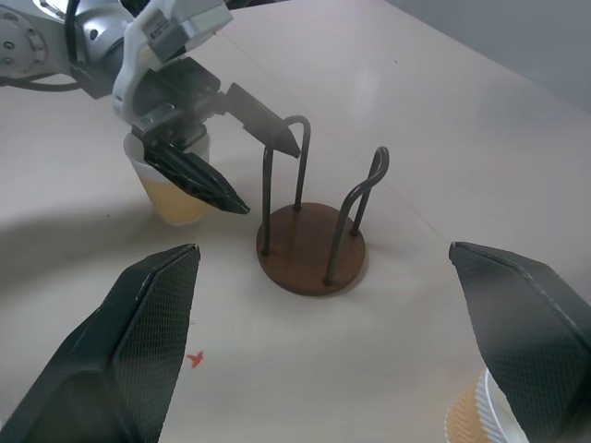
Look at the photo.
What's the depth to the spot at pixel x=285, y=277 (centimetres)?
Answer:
About 32.3 cm
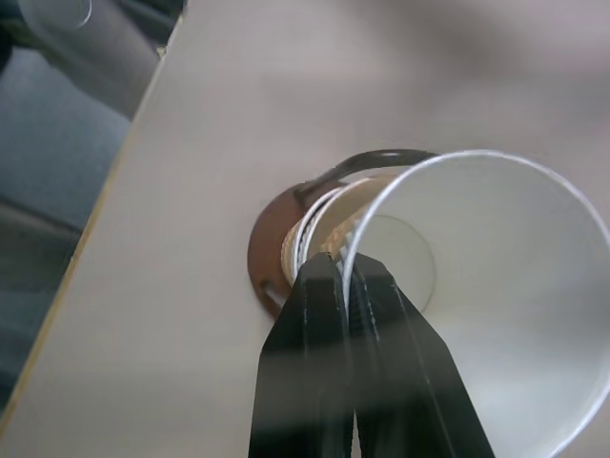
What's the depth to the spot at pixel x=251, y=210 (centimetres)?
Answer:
About 24.7 cm
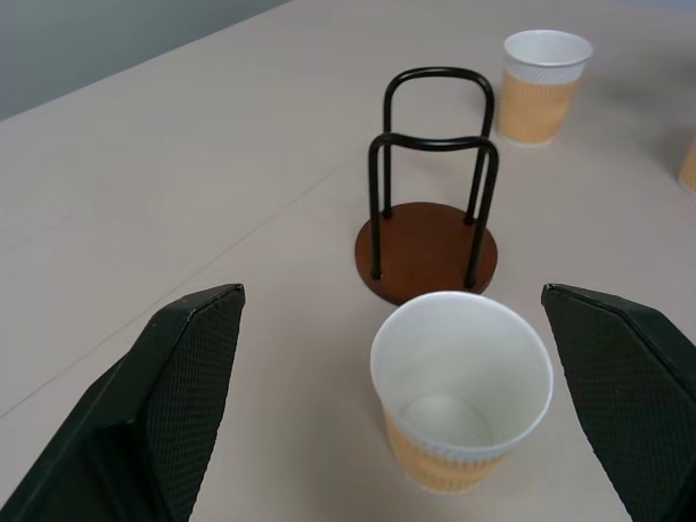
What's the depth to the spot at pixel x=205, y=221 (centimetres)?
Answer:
About 38.8 cm
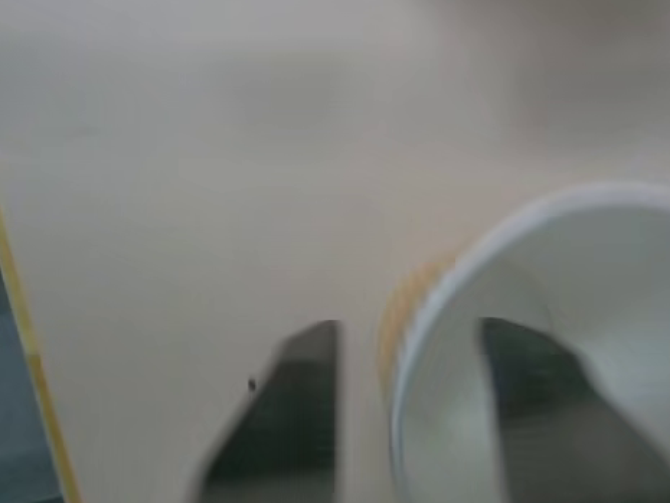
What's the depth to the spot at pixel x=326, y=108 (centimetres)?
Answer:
About 16.4 cm
